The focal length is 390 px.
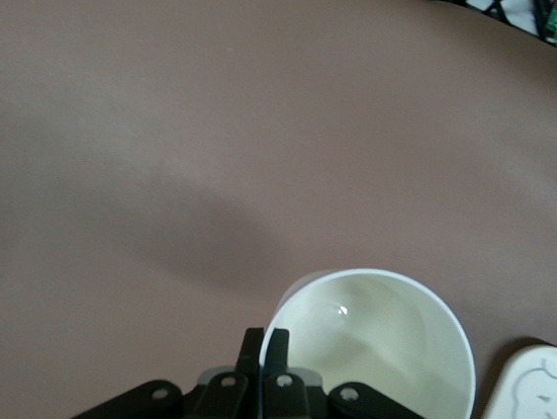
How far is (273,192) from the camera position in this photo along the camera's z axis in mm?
329

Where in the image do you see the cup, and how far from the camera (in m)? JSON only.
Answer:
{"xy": [388, 344], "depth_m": 0.185}

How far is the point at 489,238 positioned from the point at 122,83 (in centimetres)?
33.5

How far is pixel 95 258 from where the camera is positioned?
0.34 m

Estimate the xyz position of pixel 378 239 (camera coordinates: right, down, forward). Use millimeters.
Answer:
(83, 25, 323)

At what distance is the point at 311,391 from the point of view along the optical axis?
12.2cm

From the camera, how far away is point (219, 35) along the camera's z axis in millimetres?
335

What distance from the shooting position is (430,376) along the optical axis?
0.16 metres

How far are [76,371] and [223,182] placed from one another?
0.20 meters

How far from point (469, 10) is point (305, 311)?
291 millimetres

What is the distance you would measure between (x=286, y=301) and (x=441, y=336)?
0.217 ft

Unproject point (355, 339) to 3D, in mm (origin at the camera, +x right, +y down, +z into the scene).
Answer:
(40, 67, 199)

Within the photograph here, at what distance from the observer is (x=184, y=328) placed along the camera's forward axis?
0.33 metres

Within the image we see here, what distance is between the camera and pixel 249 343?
0.484ft

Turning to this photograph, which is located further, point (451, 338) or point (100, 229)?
point (100, 229)

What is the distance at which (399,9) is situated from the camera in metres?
0.33

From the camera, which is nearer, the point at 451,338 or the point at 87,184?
the point at 451,338

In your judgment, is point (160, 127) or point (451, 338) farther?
point (160, 127)
